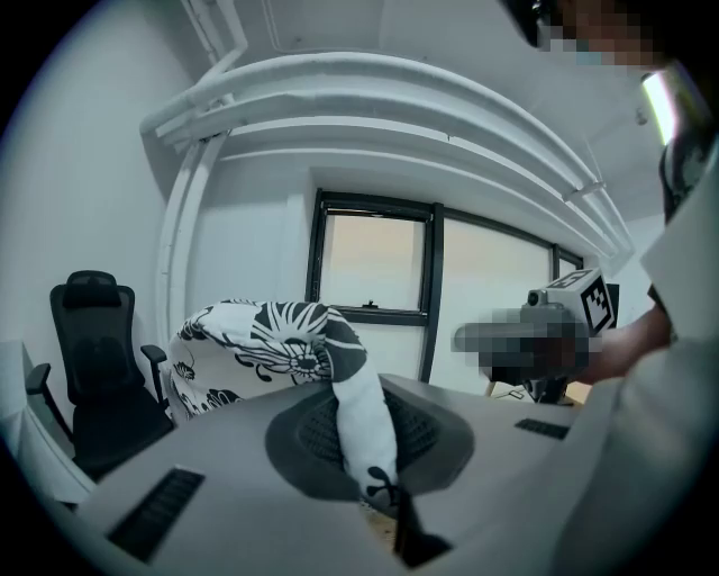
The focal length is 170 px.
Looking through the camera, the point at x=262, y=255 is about 90 centimeters away.
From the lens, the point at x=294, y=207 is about 89 centimeters away.
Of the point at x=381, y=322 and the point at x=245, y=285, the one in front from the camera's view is the point at x=245, y=285.
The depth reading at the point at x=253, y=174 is 89 centimeters.
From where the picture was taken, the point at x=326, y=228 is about 125 centimeters away.
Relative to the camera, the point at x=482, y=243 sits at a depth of 126 centimeters.
